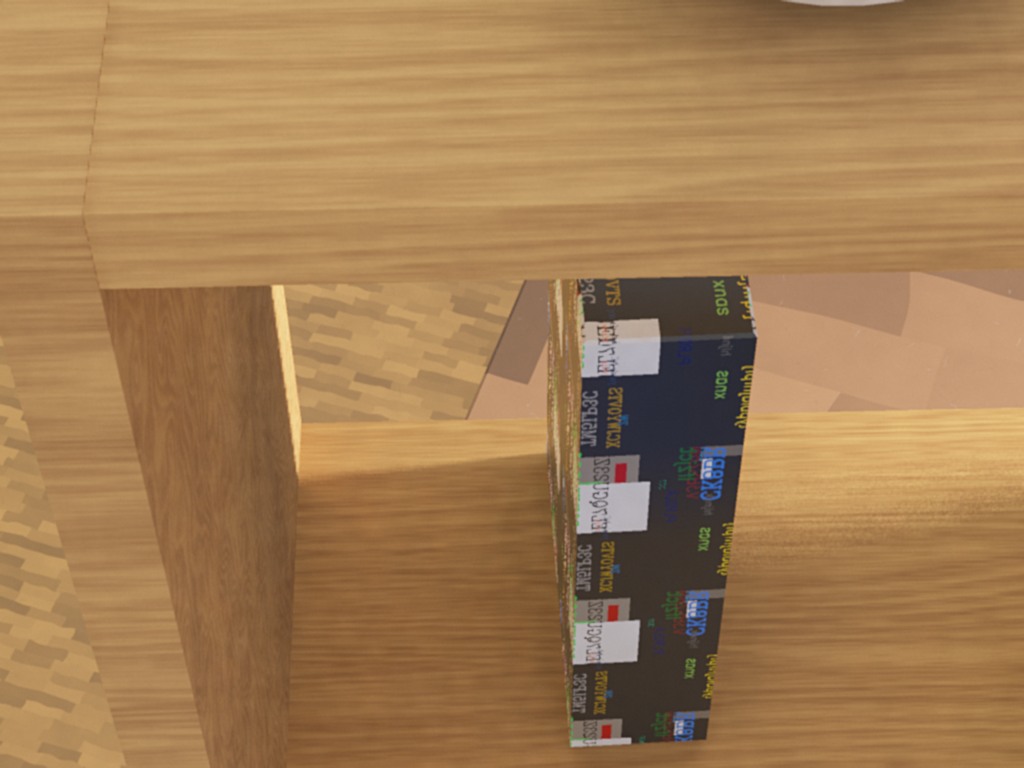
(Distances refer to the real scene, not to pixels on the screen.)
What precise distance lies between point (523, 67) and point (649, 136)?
0.024 metres

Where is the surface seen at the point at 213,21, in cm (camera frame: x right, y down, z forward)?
(-4.7, -5.7, 35.5)

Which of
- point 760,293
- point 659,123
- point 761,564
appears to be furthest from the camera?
point 760,293

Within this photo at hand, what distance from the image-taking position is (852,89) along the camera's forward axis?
34.5cm

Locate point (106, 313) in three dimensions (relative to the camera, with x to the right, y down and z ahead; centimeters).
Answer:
(-6.3, -1.1, 34.9)

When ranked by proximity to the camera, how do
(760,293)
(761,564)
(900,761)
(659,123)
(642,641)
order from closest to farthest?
(659,123) < (642,641) < (900,761) < (761,564) < (760,293)

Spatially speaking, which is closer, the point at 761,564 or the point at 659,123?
the point at 659,123

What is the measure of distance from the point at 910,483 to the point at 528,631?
0.128 meters

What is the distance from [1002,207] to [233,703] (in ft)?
0.786

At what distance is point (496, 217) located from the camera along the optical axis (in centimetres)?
33.3

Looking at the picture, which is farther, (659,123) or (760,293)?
(760,293)

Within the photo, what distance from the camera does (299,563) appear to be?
670 millimetres

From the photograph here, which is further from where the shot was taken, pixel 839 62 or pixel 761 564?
pixel 761 564

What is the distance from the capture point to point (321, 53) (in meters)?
0.351

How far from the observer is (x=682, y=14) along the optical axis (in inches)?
14.01

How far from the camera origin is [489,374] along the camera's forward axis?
3.730 ft

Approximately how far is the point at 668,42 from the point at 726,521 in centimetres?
21.5

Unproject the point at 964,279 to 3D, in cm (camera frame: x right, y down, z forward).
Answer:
(23.5, -5.4, 117.4)

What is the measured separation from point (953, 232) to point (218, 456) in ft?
0.663

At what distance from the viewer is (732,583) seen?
2.181ft

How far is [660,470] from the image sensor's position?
1.733 feet

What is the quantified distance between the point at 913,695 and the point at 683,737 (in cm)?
6.8

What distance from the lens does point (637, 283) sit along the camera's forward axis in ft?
1.639
